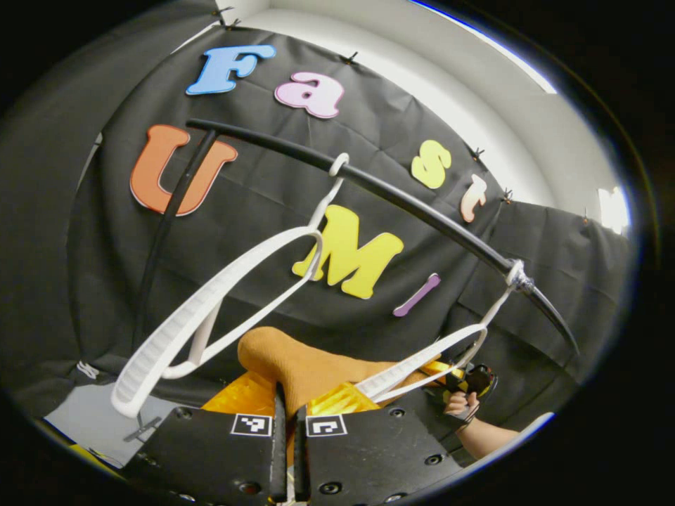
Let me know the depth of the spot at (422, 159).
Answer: 72 centimeters
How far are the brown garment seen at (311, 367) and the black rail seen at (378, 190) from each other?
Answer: 17 centimeters
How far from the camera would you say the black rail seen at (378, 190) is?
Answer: 19 centimeters
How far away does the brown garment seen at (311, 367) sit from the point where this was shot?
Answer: 10 centimeters
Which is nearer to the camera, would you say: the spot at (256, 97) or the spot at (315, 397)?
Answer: the spot at (315, 397)
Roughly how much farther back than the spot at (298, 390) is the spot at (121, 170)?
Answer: 28 centimeters
